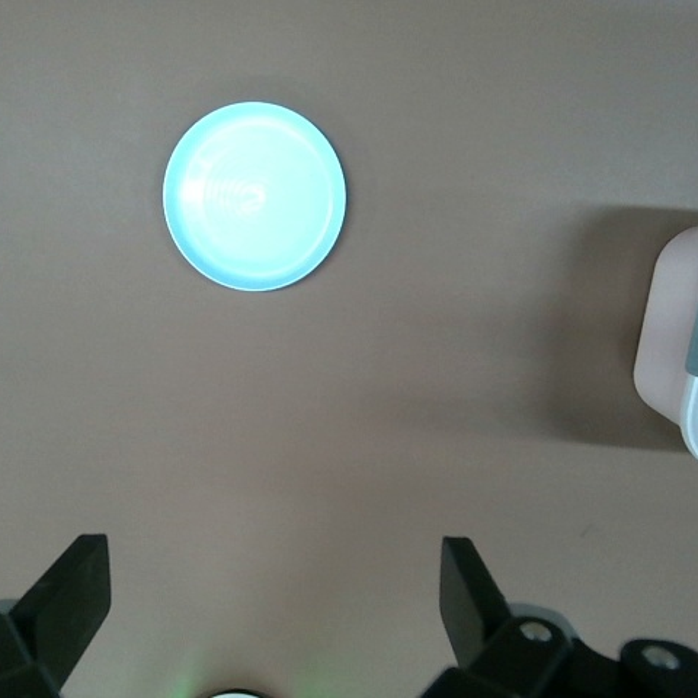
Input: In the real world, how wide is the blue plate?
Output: Approx. 18.5 centimetres.
